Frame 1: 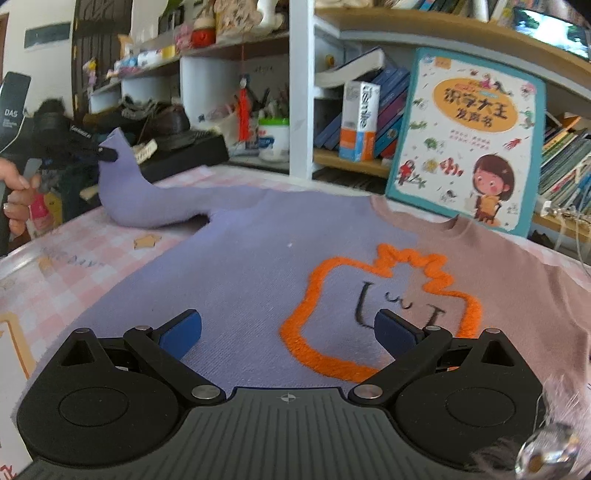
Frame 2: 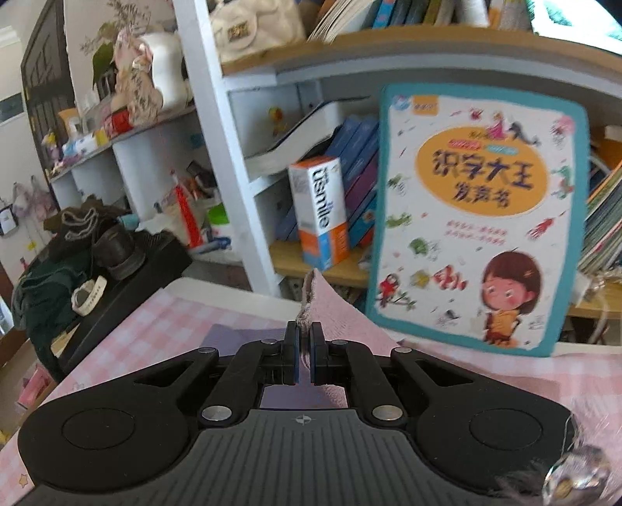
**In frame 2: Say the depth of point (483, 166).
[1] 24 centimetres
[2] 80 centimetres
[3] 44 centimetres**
1

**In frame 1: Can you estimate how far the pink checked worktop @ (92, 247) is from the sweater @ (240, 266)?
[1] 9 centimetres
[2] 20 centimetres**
2

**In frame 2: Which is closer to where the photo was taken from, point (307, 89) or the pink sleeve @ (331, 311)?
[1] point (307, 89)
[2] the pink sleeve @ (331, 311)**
2

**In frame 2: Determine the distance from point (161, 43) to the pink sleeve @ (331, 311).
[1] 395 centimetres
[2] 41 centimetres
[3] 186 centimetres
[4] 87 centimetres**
2

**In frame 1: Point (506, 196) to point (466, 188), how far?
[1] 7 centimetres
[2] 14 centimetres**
1

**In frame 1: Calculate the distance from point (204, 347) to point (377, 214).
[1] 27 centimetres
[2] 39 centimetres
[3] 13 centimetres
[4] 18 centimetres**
1

